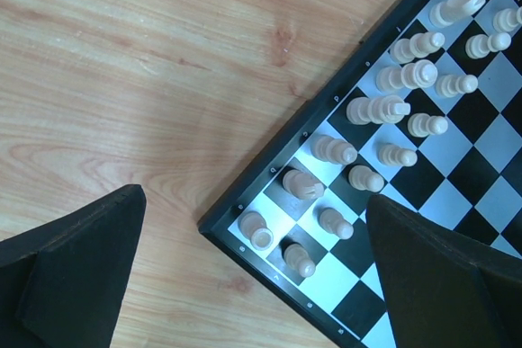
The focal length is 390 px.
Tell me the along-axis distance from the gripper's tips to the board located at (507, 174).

91 mm

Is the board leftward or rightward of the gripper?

right

